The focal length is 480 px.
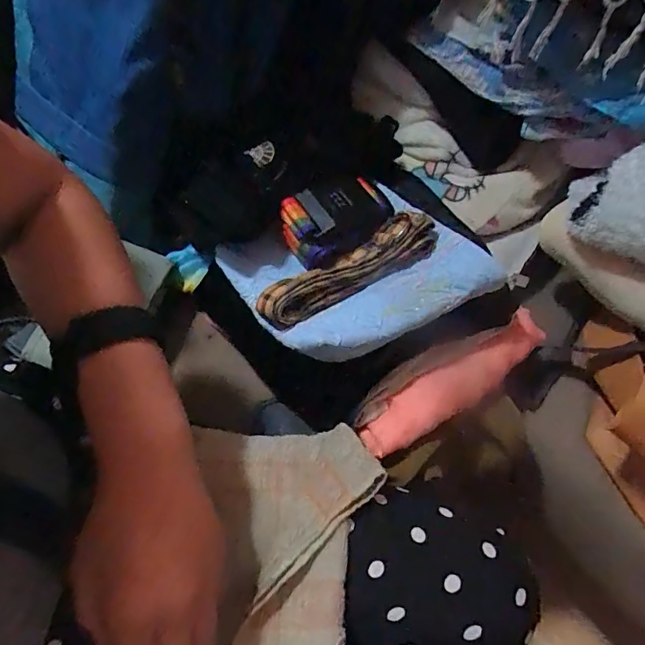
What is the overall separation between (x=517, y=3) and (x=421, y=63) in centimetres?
9.8

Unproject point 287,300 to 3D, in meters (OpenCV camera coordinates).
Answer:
(-0.031, -0.019, 0.419)

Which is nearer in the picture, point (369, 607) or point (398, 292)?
point (369, 607)

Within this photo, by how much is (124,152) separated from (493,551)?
506mm

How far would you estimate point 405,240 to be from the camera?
44.9cm

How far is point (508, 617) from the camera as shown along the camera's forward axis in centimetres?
31.0

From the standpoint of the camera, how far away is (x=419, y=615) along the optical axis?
31.0cm

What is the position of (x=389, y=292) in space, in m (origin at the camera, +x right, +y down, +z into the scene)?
(0.058, -0.027, 0.419)

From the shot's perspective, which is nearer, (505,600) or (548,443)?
(505,600)

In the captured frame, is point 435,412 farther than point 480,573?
Yes

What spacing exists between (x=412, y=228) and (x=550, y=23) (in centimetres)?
19.9

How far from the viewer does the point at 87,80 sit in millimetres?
487

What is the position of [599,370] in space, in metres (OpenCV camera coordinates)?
(0.279, 0.048, 0.484)

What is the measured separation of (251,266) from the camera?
495mm

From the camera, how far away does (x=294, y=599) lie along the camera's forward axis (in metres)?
0.313

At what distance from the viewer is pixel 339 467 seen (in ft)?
1.147

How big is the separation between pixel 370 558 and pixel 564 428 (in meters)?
0.293

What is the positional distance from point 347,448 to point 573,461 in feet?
0.894

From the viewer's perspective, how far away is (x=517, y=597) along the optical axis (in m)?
0.317

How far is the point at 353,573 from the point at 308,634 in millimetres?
45

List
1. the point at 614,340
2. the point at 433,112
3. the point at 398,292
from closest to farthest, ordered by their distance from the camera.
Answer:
the point at 398,292, the point at 614,340, the point at 433,112

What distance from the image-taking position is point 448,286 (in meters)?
0.415

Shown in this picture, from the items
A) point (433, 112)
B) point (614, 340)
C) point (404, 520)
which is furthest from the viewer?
point (433, 112)
